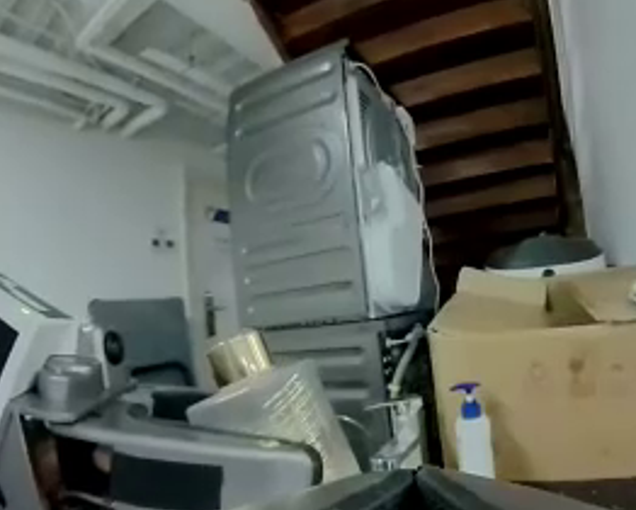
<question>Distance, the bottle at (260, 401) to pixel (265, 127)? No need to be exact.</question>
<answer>~1.15 m.</answer>
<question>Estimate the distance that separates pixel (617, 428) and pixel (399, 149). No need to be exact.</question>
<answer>~1.09 m.</answer>
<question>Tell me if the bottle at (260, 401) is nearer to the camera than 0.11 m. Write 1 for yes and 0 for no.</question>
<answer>0</answer>
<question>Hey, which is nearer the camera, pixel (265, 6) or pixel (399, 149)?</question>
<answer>Pixel (399, 149).</answer>
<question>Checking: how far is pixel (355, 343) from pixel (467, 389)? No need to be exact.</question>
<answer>~0.48 m.</answer>
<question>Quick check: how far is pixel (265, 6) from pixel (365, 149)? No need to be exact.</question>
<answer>~1.19 m.</answer>
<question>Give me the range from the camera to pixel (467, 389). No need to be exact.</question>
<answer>~0.49 m.</answer>
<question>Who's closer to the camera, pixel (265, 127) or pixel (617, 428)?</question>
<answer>Pixel (617, 428).</answer>
